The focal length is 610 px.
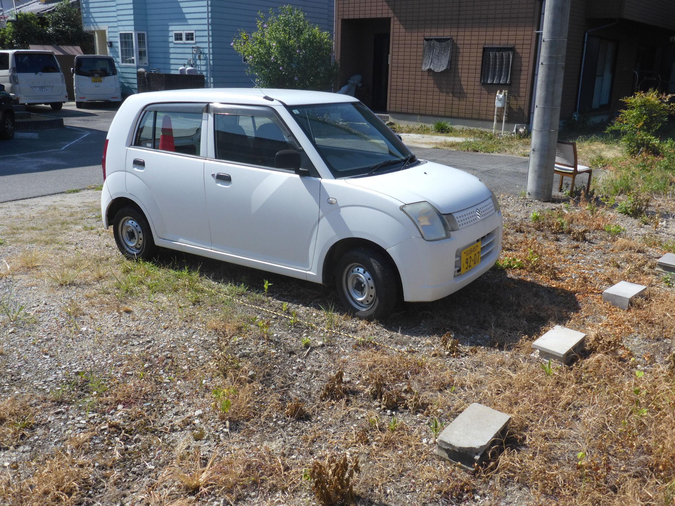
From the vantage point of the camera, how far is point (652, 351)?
414 cm

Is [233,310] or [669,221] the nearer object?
[233,310]

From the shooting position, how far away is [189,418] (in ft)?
11.3

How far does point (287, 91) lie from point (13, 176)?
7068 mm

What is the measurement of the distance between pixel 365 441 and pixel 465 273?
5.87 ft

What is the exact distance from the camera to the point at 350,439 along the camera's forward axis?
3.27 metres

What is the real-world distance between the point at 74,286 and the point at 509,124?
43.0 feet

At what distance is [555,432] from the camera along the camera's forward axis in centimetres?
324

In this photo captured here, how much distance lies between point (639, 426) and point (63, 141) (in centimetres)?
1433

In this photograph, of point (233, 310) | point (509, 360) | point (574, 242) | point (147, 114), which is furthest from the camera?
point (574, 242)

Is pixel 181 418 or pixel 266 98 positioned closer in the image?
pixel 181 418

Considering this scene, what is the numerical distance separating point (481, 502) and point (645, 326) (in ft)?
7.82

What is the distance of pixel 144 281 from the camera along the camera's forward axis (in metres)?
5.41

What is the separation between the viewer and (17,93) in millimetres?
18890

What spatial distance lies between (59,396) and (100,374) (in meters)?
0.31

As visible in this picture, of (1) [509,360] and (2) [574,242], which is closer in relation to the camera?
(1) [509,360]

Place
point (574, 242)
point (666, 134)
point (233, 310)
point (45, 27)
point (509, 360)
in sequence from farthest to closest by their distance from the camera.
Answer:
1. point (45, 27)
2. point (666, 134)
3. point (574, 242)
4. point (233, 310)
5. point (509, 360)

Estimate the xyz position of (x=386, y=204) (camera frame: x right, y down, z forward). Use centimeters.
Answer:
(35, -34, 435)

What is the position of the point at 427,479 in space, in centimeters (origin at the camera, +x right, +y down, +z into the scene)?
(44, 111, 295)

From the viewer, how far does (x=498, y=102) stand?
50.5ft

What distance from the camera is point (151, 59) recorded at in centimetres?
2307

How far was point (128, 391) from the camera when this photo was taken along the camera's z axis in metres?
3.66

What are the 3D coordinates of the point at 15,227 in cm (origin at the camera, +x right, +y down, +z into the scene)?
(-385, -31, 733)
